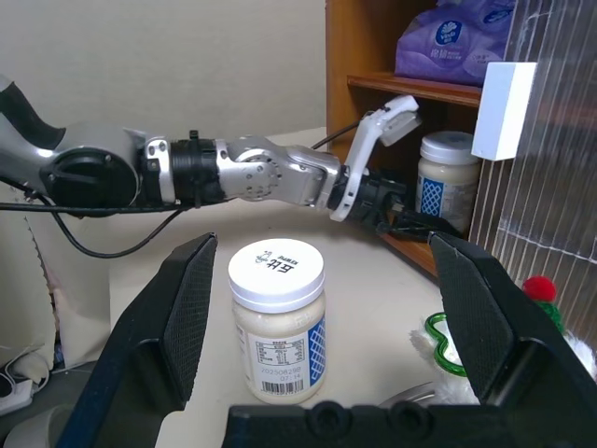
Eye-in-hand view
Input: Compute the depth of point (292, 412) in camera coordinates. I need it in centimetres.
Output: 6.1 centimetres
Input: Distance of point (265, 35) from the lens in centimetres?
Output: 88.0 centimetres
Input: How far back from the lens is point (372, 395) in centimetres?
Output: 22.7 centimetres
